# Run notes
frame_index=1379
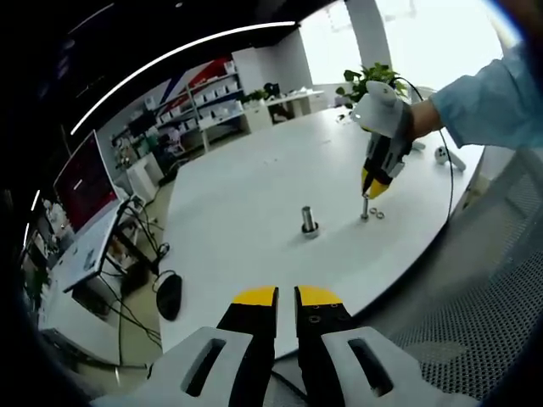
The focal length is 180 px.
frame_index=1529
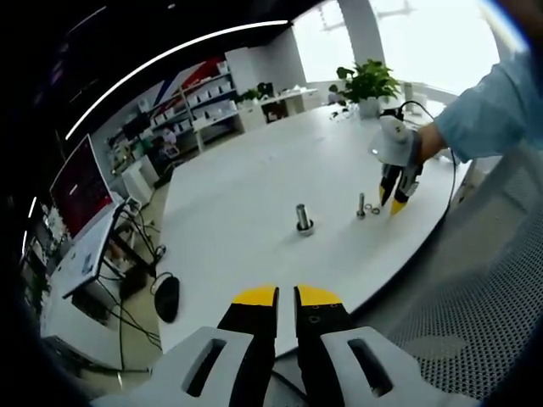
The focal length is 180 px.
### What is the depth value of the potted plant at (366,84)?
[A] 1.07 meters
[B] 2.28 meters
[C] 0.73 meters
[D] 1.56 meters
C

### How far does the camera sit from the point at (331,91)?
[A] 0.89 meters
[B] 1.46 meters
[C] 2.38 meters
A

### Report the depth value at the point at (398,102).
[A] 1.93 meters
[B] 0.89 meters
B

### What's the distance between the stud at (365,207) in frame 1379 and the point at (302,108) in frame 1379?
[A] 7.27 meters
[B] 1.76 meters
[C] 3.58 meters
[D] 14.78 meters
C

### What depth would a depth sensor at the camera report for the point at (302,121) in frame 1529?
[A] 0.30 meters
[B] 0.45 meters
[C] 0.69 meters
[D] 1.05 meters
D

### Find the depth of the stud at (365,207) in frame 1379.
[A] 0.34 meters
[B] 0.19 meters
A

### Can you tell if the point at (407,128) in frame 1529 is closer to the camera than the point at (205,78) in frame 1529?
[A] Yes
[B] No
A

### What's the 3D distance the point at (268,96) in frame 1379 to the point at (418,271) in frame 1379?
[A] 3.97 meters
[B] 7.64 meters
A

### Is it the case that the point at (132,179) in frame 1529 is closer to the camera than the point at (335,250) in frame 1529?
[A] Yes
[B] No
B

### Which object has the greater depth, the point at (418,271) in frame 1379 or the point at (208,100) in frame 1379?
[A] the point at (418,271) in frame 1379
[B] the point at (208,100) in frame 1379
B

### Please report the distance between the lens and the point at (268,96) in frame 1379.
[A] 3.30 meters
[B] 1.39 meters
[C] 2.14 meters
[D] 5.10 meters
A

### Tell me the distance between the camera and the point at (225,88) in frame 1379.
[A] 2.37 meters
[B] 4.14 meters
B

